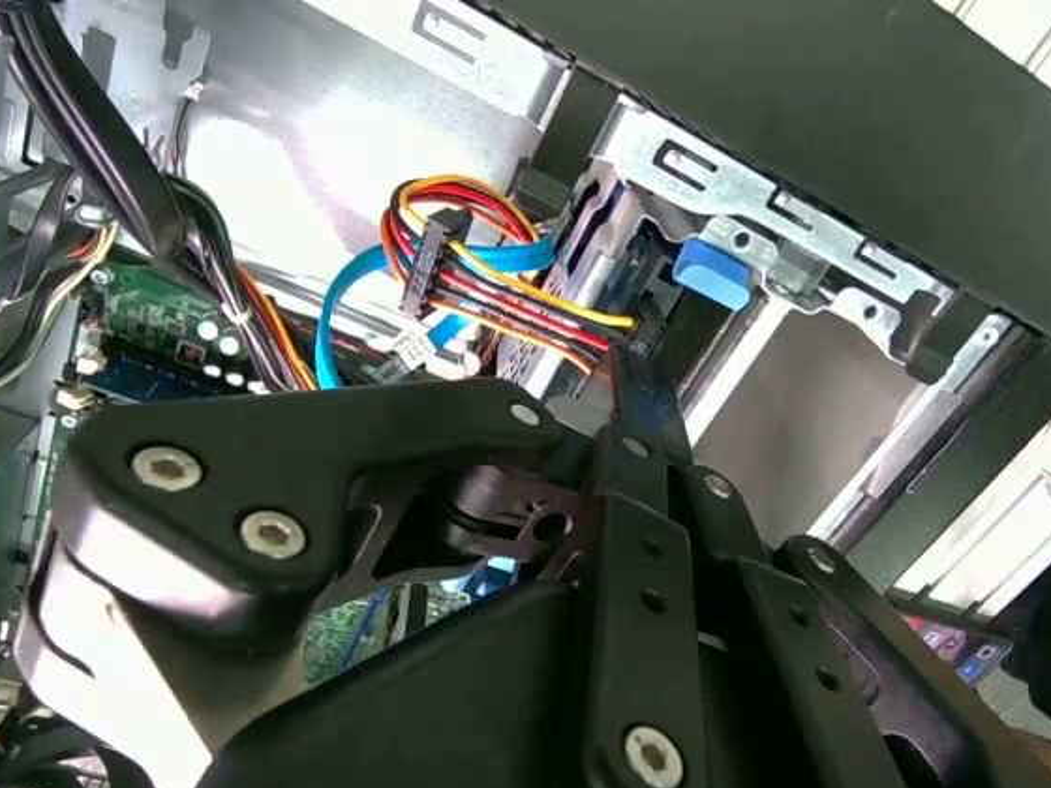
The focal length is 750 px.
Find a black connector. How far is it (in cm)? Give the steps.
Position in the image: (447, 226)
Opposite edges: (403, 312), (455, 208)
Size in the image = √((455 - 403)² + (312 - 208)²) = 116 px
Physical size ≈ 2.6 cm
Distance = focal length · physical size / size in the image = 750 · 2.6 / 116 = 16.8 cm
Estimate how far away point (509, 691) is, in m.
0.073
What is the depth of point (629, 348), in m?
0.160
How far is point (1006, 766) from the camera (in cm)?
8.9
